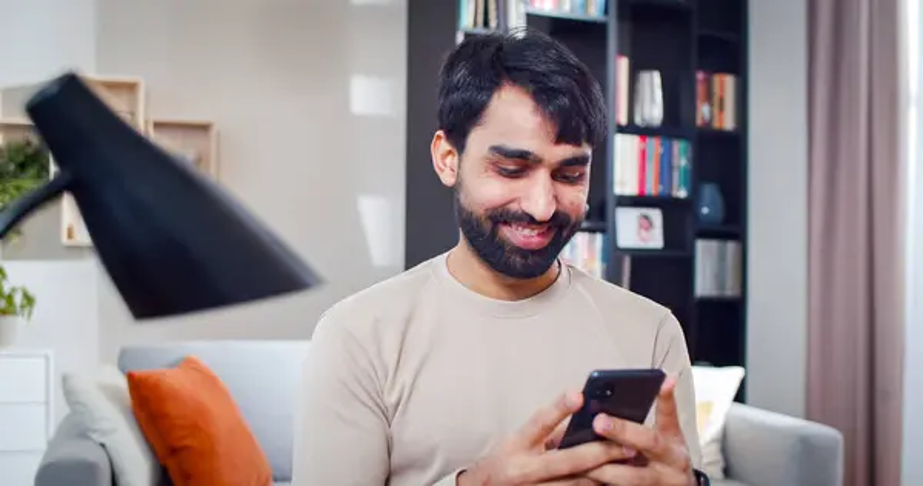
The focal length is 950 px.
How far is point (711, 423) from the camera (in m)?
2.936
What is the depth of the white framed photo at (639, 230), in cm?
384.4
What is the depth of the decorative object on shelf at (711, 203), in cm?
398.0
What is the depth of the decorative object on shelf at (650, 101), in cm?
379.5
